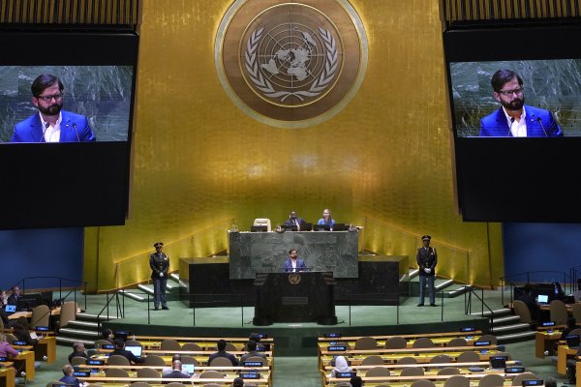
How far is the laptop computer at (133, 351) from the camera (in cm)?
1698.4
